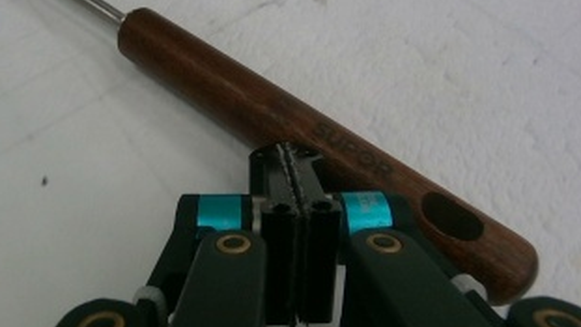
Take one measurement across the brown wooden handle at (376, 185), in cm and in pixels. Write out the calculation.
Actual size ≈ 12.5 cm
Opposite edges: (123, 20), (531, 286)
Apparent size = √((531 − 123)² + (286 − 20)²) = 487 px
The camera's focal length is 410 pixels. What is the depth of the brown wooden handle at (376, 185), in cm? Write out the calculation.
Distance = focal length × actual size / apparent size = 410 × 12.5 / 487 = 10.5 cm
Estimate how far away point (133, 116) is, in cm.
12.4
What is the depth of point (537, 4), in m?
0.14
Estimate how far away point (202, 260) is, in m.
0.06
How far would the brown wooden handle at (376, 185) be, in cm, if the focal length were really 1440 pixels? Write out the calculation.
Distance = focal length × actual size / apparent size = 1440 × 12.5 / 487 = 37.0 cm
